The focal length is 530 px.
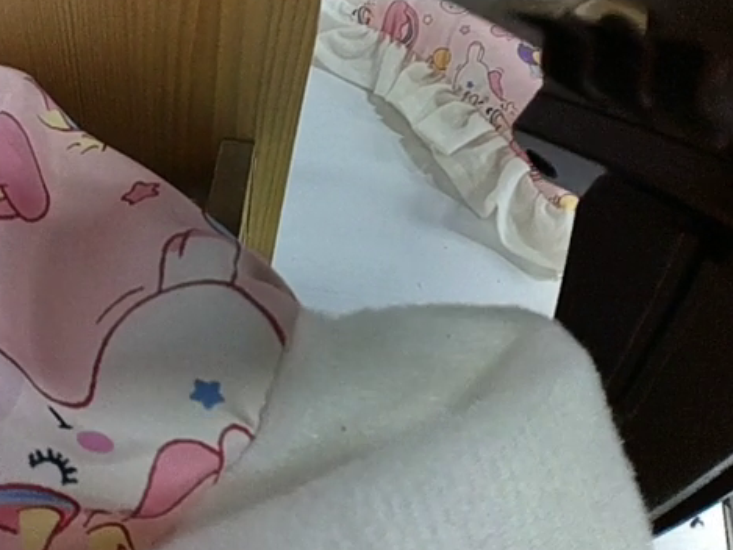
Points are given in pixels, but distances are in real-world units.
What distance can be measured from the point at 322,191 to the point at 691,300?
0.224 m

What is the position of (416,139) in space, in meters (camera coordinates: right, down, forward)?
(0.030, -0.080, 0.308)

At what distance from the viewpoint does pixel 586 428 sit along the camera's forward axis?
54 millimetres

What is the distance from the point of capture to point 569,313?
7.9cm

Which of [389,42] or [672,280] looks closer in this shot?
[672,280]

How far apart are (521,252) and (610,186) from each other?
8.04 inches

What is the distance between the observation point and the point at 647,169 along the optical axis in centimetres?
7.2

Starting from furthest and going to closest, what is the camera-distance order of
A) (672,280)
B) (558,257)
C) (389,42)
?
(389,42), (558,257), (672,280)

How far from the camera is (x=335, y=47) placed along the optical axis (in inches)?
12.89

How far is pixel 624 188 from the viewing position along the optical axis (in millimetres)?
75

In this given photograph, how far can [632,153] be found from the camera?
0.248ft

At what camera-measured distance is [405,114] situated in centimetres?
30.5

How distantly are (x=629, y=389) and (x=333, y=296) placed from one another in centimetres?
18.0

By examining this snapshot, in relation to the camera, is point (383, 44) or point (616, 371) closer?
point (616, 371)

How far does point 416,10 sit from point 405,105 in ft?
0.226

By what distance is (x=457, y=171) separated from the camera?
28.7cm

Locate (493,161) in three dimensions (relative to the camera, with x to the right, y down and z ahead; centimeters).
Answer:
(7.1, -6.2, 28.6)

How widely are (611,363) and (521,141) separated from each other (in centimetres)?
4.9

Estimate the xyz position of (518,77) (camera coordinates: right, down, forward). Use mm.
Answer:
(88, -112, 283)

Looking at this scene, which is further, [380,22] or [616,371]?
[380,22]

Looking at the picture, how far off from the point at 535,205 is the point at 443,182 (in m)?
0.053

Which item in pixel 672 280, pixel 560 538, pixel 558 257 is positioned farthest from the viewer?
pixel 558 257

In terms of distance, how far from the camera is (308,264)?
0.808 ft
